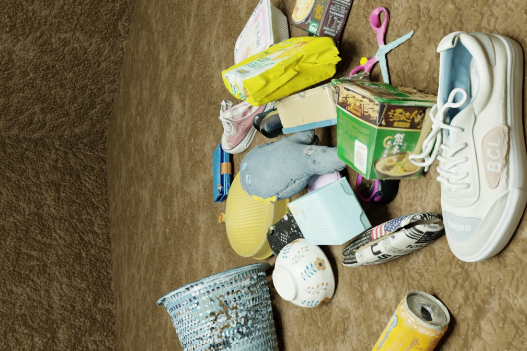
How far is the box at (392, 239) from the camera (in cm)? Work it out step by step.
Opposite edges: (342, 262), (443, 225)
Real size ≈ 13.7 cm
Size in the image = √((443 − 342)² + (262 − 225)²) = 108 px
Focal length ≈ 480 px
Distance from the camera = focal length × real size / size in the image = 480 × 13.7 / 108 = 60.9 cm
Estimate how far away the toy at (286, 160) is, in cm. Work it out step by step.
Opposite edges: (248, 194), (335, 148)
Real size ≈ 16.5 cm
Size in the image = √((335 − 248)² + (194 − 148)²) = 98 px
Distance from the camera = focal length × real size / size in the image = 480 × 16.5 / 98 = 80.8 cm
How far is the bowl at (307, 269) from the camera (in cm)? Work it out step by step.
Opposite edges: (304, 238), (304, 307)
Real size ≈ 11.1 cm
Size in the image = 307 − 238 = 69 px
Distance from the camera = focal length × real size / size in the image = 480 × 11.1 / 69 = 77.2 cm
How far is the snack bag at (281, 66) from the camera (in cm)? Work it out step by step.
Opposite edges: (229, 91), (336, 47)
Real size ≈ 19.6 cm
Size in the image = √((336 − 229)² + (91 − 47)²) = 116 px
Distance from the camera = focal length × real size / size in the image = 480 × 19.6 / 116 = 81.1 cm
